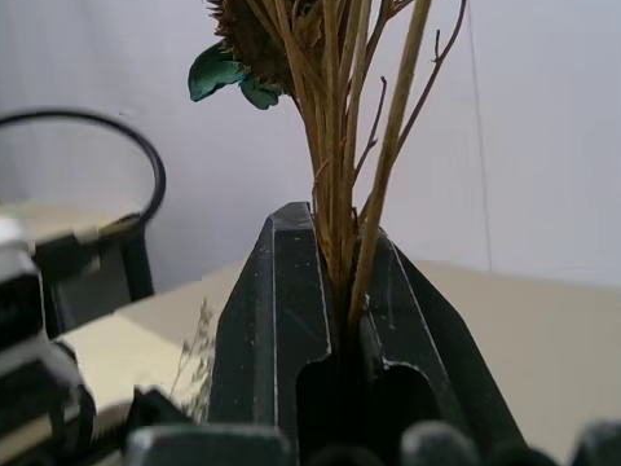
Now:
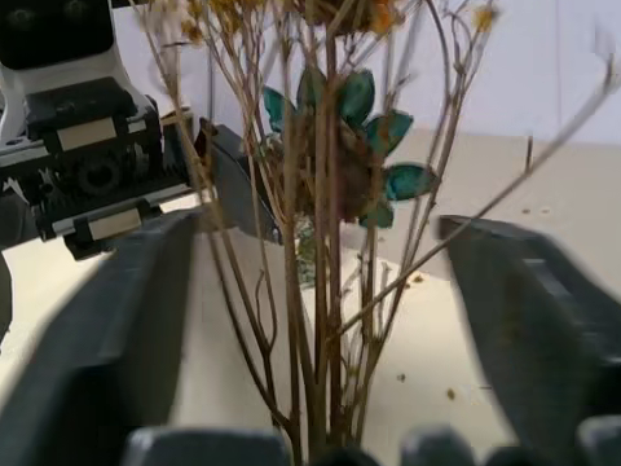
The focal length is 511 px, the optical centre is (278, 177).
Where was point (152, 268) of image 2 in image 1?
on the gripper
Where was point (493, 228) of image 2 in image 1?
on the gripper
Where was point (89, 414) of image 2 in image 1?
on the gripper
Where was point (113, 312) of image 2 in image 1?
on the gripper
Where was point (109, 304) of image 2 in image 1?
on the gripper
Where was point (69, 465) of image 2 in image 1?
on the gripper
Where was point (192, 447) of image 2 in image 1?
on the gripper
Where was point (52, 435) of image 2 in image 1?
on the gripper
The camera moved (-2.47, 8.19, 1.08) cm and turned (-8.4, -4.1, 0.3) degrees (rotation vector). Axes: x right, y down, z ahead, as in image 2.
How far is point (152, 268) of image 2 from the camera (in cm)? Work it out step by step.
Same point in image 1: it moves with the camera, so can't triangulate
Depth ≈ 7.5 cm
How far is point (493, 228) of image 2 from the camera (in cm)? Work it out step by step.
Same point in image 1: it moves with the camera, so can't triangulate
Depth ≈ 9.1 cm
